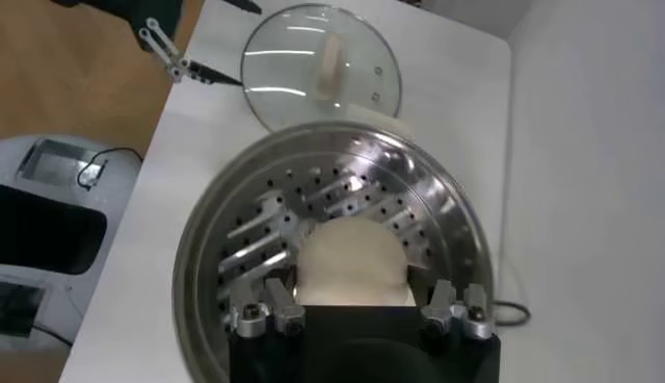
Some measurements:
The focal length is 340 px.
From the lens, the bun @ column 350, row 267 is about 21.9 cm away.
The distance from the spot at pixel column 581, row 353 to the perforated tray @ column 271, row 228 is 39.1 cm.
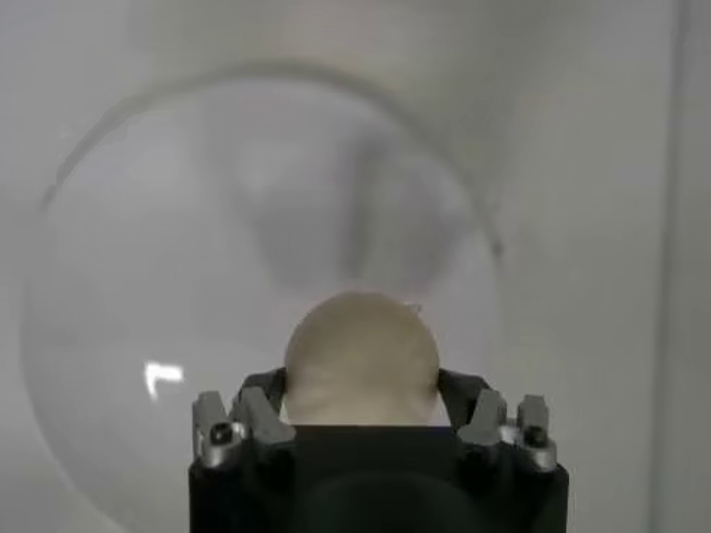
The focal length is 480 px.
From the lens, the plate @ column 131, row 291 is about 29.9 cm away.
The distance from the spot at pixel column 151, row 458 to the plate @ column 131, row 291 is 11.1 cm.
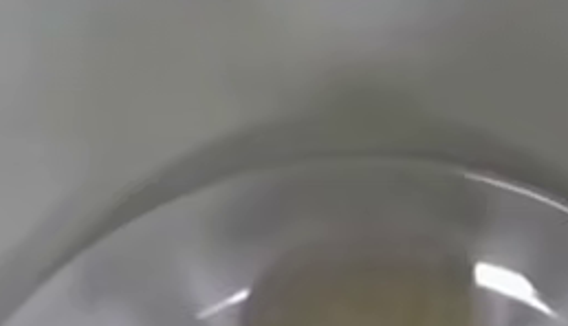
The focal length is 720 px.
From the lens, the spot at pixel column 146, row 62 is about 25.8 cm away.
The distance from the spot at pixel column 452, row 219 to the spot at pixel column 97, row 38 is 13.6 cm.
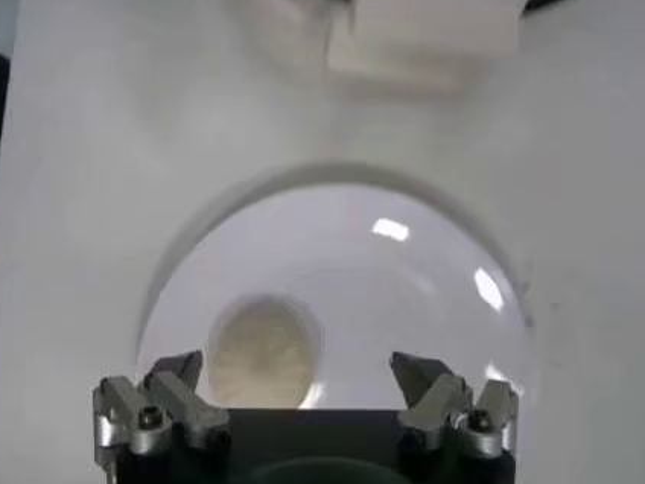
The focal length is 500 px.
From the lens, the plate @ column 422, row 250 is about 39.9 cm away.
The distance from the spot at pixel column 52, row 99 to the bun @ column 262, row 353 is 26.6 cm.
